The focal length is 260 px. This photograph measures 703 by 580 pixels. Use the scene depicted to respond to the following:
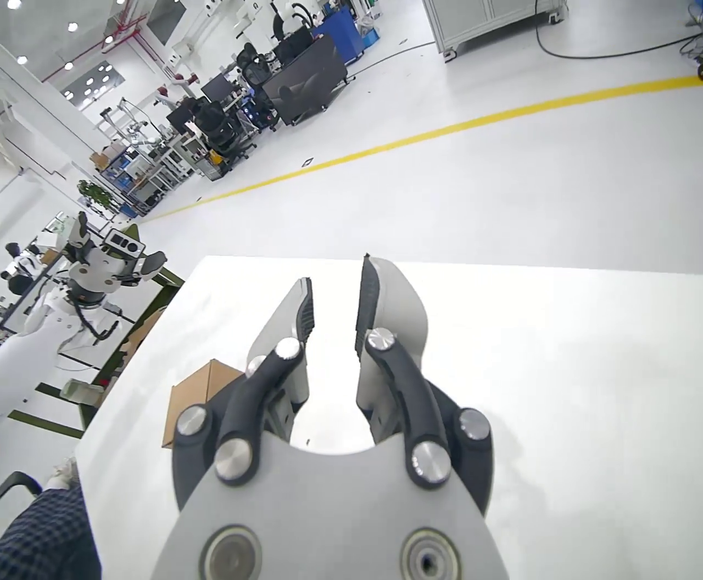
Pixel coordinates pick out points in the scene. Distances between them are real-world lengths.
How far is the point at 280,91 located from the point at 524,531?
353.5cm

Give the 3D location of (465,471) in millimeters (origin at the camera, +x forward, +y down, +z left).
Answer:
(58, 45, -30)

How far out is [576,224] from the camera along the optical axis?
0.855 m

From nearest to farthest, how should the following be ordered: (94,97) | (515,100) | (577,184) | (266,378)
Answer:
(266,378) < (577,184) < (515,100) < (94,97)

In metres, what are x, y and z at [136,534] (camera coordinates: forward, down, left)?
(0.345, 0.375, 0.296)

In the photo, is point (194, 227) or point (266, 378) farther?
point (194, 227)

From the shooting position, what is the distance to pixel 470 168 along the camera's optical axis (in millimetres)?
1288

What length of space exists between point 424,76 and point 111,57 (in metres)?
6.698

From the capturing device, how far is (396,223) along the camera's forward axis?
1.339 meters

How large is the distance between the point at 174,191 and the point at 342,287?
5.544 m

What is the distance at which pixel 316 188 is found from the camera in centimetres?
201.0

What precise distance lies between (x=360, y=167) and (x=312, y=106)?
5.634 ft

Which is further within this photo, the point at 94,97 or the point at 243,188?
the point at 94,97

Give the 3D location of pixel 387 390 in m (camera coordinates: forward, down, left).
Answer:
(0.075, 0.032, -0.014)

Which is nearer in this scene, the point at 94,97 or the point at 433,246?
the point at 433,246

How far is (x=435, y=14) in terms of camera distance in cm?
186.4

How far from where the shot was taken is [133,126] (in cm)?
434.3

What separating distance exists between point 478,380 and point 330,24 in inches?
178.05

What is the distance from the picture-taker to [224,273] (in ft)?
2.110

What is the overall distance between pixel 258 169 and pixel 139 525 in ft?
10.384

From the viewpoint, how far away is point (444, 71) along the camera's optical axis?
6.827 ft

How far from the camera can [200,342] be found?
20.92 inches

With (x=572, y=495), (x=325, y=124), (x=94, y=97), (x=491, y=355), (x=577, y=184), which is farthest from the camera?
(x=94, y=97)
